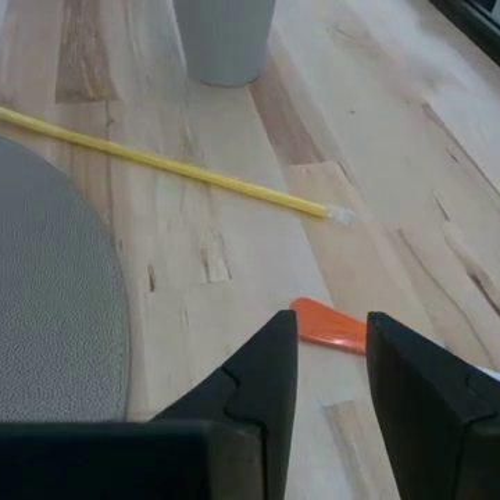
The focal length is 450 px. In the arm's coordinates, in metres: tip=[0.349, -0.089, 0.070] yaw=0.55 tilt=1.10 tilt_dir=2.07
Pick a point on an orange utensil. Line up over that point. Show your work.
Orange utensil: pixel (331, 328)
Going straight down, the gripper lands at: (296, 446)
Offset right in the picture ≈ 0.016 m
Offset up in the picture ≈ 0.051 m
Picture right, in the arm's axes = (cos(yaw), sin(yaw)) = (cos(0.55), sin(0.55)) = (0.853, 0.523)
Picture up, in the arm's axes = (-sin(yaw), cos(yaw)) = (-0.523, 0.853)
Move = offset right × picture right + offset up × picture up = 0.016 × (0.853, 0.523) + 0.051 × (-0.523, 0.853) = (-0.013, 0.052) m
Target = tip + move = (0.349, -0.089) + (-0.013, 0.052) = (0.336, -0.037) m
Distance to move = √((-0.013)² + 0.052²) = 0.054 m
Lined up to begin with (within 0.02 m)? 0.054 ≥ 0.02, so no
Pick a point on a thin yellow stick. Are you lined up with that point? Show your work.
Thin yellow stick: pixel (3, 113)
Going straight down, the gripper lands at: (296, 446)
Offset right in the picture ≈ -0.181 m
Offset up in the picture ≈ 0.187 m
Picture right, in the arm's axes = (cos(yaw), sin(yaw)) = (cos(0.55), sin(0.55)) = (0.853, 0.523)
Picture up, in the arm's axes = (-sin(yaw), cos(yaw)) = (-0.523, 0.853)
Move = offset right × picture right + offset up × picture up = -0.181 × (0.853, 0.523) + 0.187 × (-0.523, 0.853) = (-0.252, 0.065) m
Target = tip + move = (0.349, -0.089) + (-0.252, 0.065) = (0.097, -0.024) m
Distance to move = √((-0.252)² + 0.065²) = 0.260 m
Lined up (within 0.02 m)? 0.260 ≥ 0.02, so no
